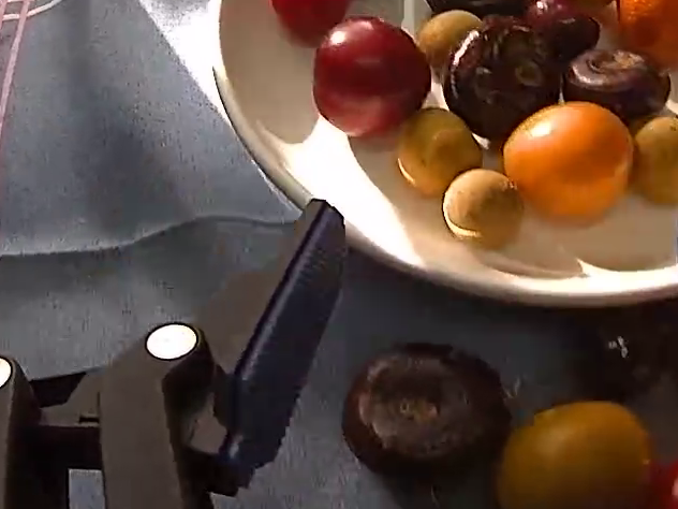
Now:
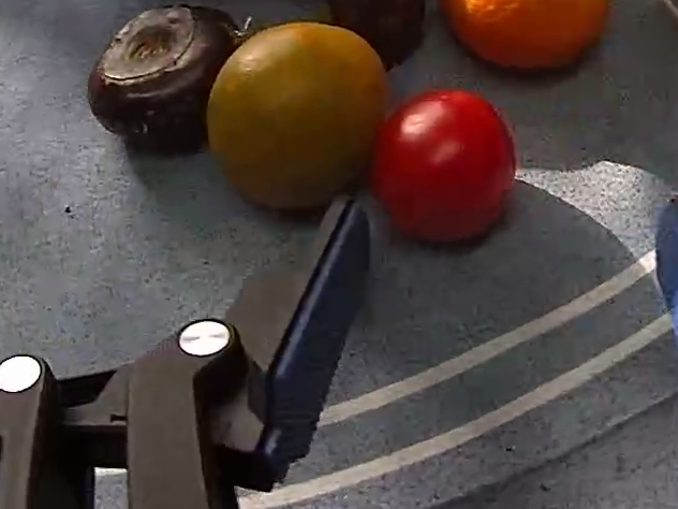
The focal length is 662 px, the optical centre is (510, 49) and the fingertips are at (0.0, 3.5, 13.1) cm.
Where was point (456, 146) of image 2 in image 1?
out of view
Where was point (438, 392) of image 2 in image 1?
out of view
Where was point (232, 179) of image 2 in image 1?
out of view
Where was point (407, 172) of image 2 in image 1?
out of view
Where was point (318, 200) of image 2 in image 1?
out of view
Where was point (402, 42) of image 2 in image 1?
[646, 384]
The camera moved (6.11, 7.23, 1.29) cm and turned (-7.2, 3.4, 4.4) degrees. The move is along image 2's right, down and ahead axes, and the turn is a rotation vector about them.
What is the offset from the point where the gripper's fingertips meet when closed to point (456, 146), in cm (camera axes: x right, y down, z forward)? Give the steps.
In image 1: out of view, so can't triangulate
Estimated depth ≈ 12.6 cm
Right of the camera = (x - centre x) × depth / focal length = (456 - 510) × 12.6 / 662 = -1.0 cm
Down from the camera = (y - centre y) × depth / focal length = (146 - 49) × 12.6 / 662 = 1.8 cm
Offset = (right, down, depth) - fingertips = (-1.0, 1.8, 12.6) - (0.0, 3.5, 13.1) = (-1.0, -1.7, -0.5) cm
Between the fingers? maybe
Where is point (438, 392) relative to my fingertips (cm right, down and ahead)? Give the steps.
In image 1: out of view, so can't triangulate
Estimated depth ≈ 11.8 cm
Right of the camera ≈ -1.4 cm
Down from the camera ≈ 6.8 cm
Offset = (right, down, depth) - fingertips = (-1.4, 6.8, 11.8) - (0.0, 3.5, 13.1) = (-1.4, 3.3, -1.3) cm
Between the fingers? no
